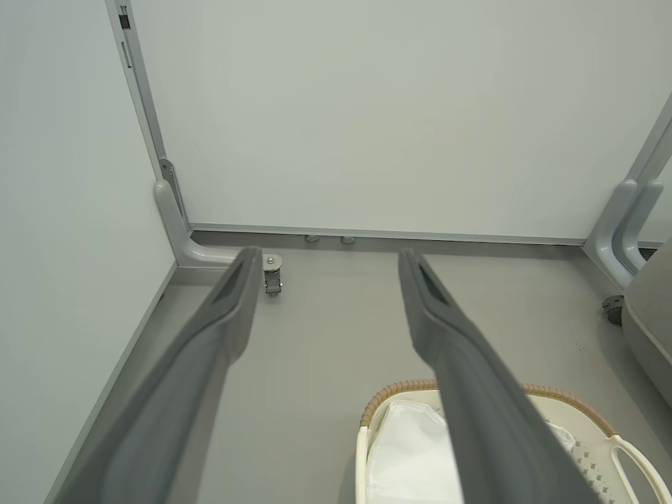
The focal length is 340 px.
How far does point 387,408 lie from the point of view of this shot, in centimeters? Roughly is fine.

42 cm

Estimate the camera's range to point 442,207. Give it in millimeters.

737 mm

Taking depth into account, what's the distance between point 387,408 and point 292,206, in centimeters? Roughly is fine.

45 cm

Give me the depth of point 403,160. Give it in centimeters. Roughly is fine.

67 cm

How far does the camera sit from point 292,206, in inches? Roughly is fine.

29 in

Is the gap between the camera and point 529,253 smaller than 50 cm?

No

